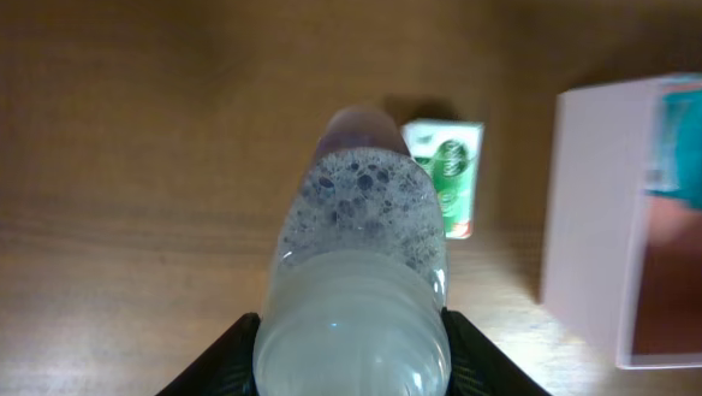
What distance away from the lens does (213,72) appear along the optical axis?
29.0 cm

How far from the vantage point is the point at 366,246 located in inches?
3.39

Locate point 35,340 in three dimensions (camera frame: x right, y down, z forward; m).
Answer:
(-0.249, 0.112, 0.309)

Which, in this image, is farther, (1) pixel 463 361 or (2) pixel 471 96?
(2) pixel 471 96

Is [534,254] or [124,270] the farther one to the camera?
[534,254]

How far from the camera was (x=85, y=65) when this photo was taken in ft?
0.921

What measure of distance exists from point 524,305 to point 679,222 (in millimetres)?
164

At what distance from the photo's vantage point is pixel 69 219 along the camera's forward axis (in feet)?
0.973

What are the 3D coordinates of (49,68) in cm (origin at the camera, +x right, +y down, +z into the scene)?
(-21.6, -9.3, 27.8)

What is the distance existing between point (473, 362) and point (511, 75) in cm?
29.6

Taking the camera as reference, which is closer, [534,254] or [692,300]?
[534,254]

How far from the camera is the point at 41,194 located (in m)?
0.291

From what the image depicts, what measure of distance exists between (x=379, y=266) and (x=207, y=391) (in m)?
0.039

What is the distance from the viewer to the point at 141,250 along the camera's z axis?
0.306 m

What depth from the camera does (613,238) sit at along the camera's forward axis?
10.39 inches

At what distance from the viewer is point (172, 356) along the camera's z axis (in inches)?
12.70

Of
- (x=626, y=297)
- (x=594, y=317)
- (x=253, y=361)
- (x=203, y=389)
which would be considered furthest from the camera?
(x=594, y=317)

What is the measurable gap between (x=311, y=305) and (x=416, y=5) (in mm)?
284

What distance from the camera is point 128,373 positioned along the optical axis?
12.63 inches

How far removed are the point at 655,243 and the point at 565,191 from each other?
0.393 feet

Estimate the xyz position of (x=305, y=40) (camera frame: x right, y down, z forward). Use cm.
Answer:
(-3.4, -11.9, 29.3)

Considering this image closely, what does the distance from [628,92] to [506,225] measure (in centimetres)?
13.4

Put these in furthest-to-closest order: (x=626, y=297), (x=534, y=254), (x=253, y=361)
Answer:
(x=534, y=254)
(x=626, y=297)
(x=253, y=361)
